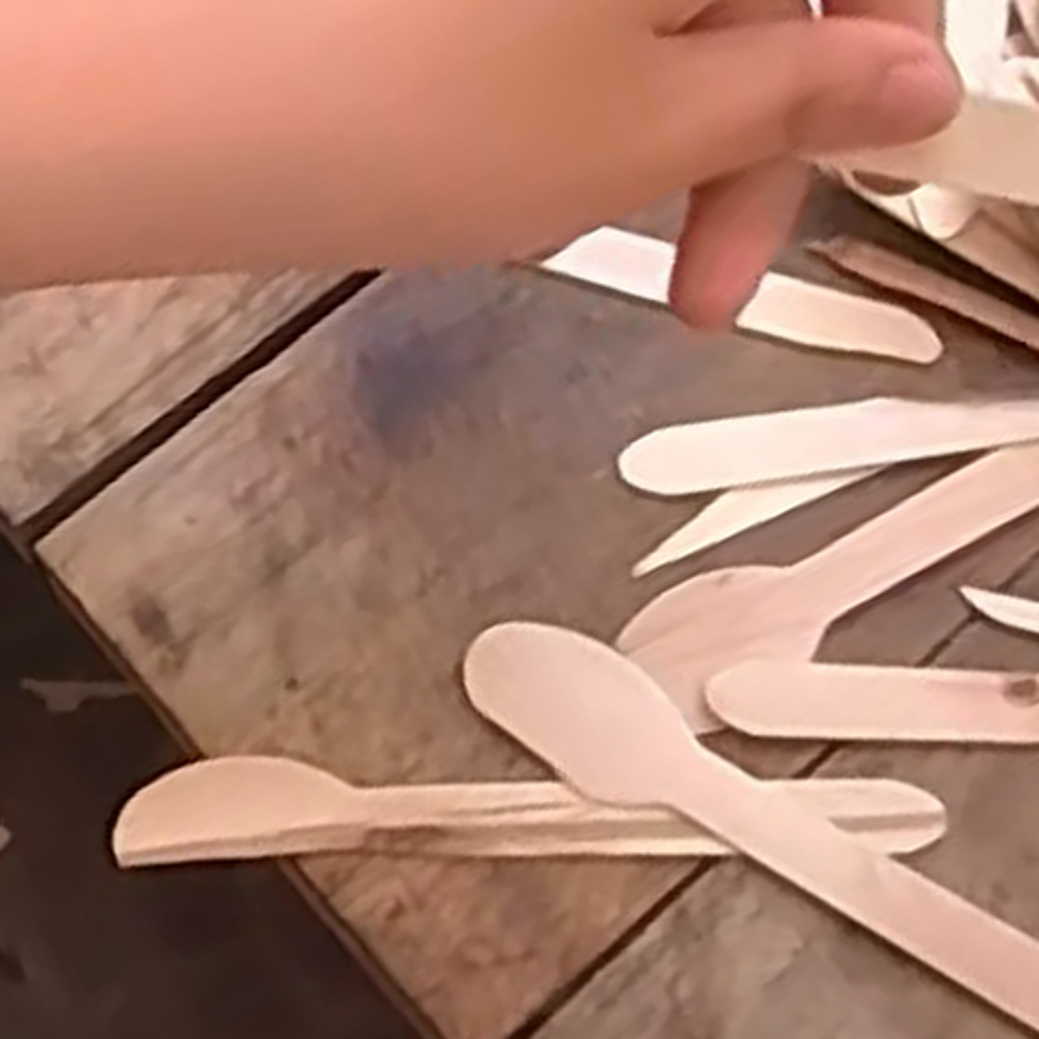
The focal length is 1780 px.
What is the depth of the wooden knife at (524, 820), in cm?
33.9
